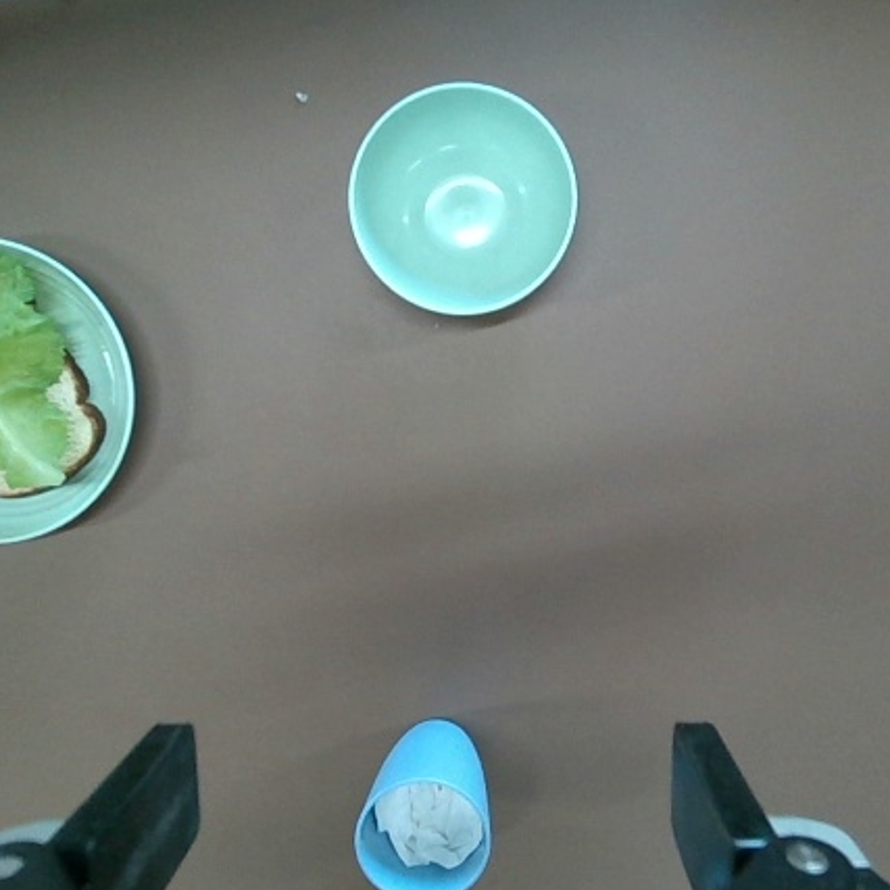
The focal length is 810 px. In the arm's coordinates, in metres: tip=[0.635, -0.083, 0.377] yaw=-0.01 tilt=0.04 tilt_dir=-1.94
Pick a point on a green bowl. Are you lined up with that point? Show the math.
Green bowl: at (461, 192)
Going straight down, the gripper lands at: (481, 455)
Gap right in the picture ≈ -0.009 m
Gap up in the picture ≈ 0.171 m
Picture right, in the arm's axes = (cos(yaw), sin(yaw)) = (cos(-0.01), sin(-0.01)) = (1.000, -0.010)
Picture up, in the arm's axes = (-sin(yaw), cos(yaw)) = (0.010, 1.000)
Move = gap right × picture right + gap up × picture up = -0.009 × (1.000, -0.010) + 0.171 × (0.010, 1.000) = (-0.007, 0.171) m
New position = tip + move = (0.635, -0.083) + (-0.007, 0.171) = (0.628, 0.088) m
Distance to move = √((-0.007)² + 0.171²) = 0.171 m
Lined up (within 0.02 m)? 0.171 ≥ 0.02, so no
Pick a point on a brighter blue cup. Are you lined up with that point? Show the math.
Brighter blue cup: at (432, 751)
Going straight down, the gripper lands at: (481, 455)
Gap right in the picture ≈ -0.033 m
Gap up in the picture ≈ -0.179 m
Picture right, in the arm's axes = (cos(yaw), sin(yaw)) = (cos(-0.01), sin(-0.01)) = (1.000, -0.010)
Picture up, in the arm's axes = (-sin(yaw), cos(yaw)) = (0.010, 1.000)
Move = gap right × picture right + gap up × picture up = -0.033 × (1.000, -0.010) + (-0.179) × (0.010, 1.000) = (-0.035, -0.179) m
New position = tip + move = (0.635, -0.083) + (-0.035, -0.179) = (0.600, -0.262) m
Distance to move = √((-0.035)² + (-0.179)²) = 0.182 m
Lined up (within 0.02 m)? 0.182 ≥ 0.02, so no
